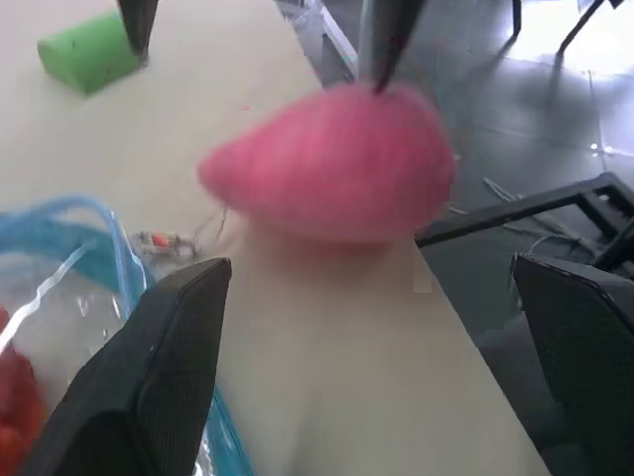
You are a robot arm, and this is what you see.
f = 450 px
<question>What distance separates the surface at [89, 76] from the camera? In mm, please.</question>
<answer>About 284 mm from the camera.</answer>
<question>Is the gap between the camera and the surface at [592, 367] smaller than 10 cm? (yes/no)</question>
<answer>yes</answer>
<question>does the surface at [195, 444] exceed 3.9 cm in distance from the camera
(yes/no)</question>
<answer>yes</answer>
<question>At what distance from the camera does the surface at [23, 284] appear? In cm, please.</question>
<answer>The camera is 18.8 cm from the surface at [23, 284].</answer>
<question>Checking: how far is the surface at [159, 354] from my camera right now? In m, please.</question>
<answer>0.062 m.</answer>
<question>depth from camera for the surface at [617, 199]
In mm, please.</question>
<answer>It's 1115 mm away.</answer>
